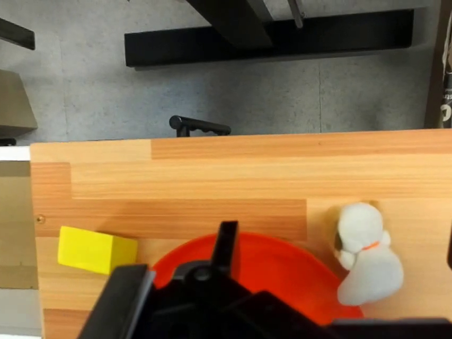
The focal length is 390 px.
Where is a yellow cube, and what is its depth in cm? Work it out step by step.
Pixel: (95, 252)
Opposite edges: (59, 244), (135, 260)
Apparent size = sqrt((135 - 59)^2 + (260 - 244)^2) = 78 px
True size ≈ 5.4 cm
Depth = focal length * true size / apparent size = 390 * 5.4 / 78 = 27.0 cm
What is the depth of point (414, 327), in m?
0.09
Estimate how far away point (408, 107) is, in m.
0.80
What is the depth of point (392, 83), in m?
0.81
